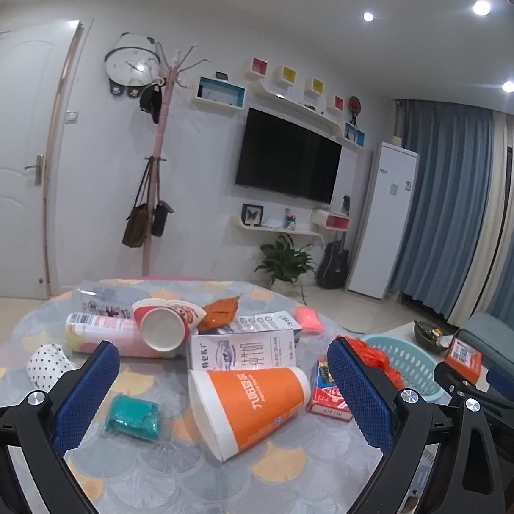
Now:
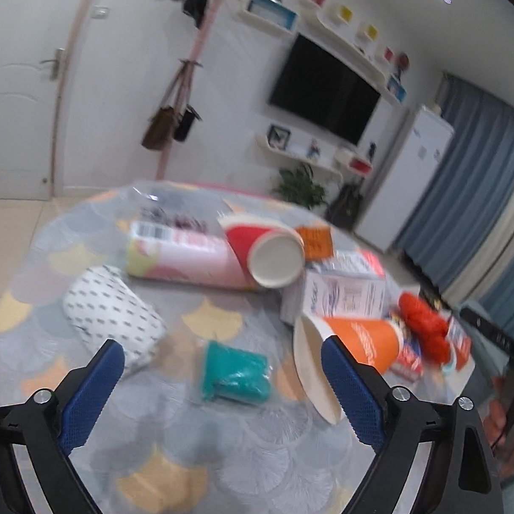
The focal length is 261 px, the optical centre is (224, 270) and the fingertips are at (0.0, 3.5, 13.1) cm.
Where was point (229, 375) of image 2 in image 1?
[122, 416]
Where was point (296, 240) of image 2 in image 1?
[173, 313]
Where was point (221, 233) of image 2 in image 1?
[132, 315]
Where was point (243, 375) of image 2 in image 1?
[132, 416]
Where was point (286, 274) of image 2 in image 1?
[175, 341]
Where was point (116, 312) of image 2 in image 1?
[54, 372]
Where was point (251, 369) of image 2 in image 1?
[141, 412]
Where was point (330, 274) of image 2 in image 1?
[224, 336]
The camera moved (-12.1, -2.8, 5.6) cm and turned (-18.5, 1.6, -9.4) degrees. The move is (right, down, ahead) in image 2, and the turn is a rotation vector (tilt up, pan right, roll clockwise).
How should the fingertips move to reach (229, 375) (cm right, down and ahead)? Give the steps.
In image 1: (122, 416)
Lens distortion: too large to triangulate
Estimated depth ≈ 17.6 cm
Right of the camera ≈ 0.4 cm
Down from the camera ≈ 7.5 cm
Offset = (right, down, depth) − fingertips = (0.4, 7.5, 17.6) − (0.0, 3.5, 13.1) = (0.4, 4.0, 4.5) cm
Between the fingers? no
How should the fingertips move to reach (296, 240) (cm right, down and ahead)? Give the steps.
In image 1: (173, 313)
Lens distortion: small
Corrected for the turn = (173, 313) rotated by (18.5, -1.6, 9.4) degrees = (166, 219)
Disparity in x = 166 − 296 = -130 px
Pixels from centre = 166 − 224 = -58 px
Depth = (focal length × move right − pixels from centre × move ahead) ÷ disparity = (261 × (-12.1) − (-58) × 5.6) ÷ (-130) = (-3158.1 − (-324.8)) ÷ (-130) = -2833.3 ÷ (-130) = 21.8 cm
Right of the camera ≈ 6.2 cm
Down from the camera ≈ -2.6 cm
Offset = (right, down, depth) − fingertips = (6.2, -2.6, 21.8) − (0.0, 3.5, 13.1) = (6.2, -6.1, 8.7) cm
Between the fingers? no
